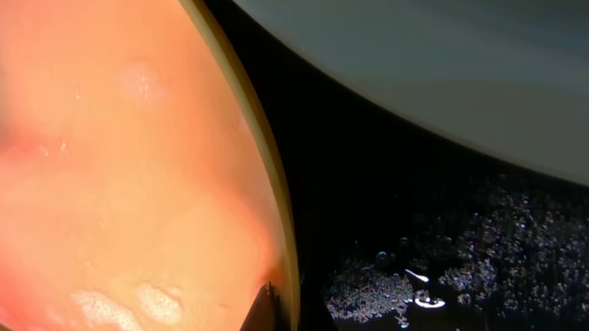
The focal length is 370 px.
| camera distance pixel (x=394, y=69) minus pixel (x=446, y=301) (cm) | -2 |
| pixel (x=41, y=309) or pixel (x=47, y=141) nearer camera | pixel (x=47, y=141) |
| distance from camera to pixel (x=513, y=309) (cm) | 9 |
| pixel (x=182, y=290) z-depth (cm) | 10 |
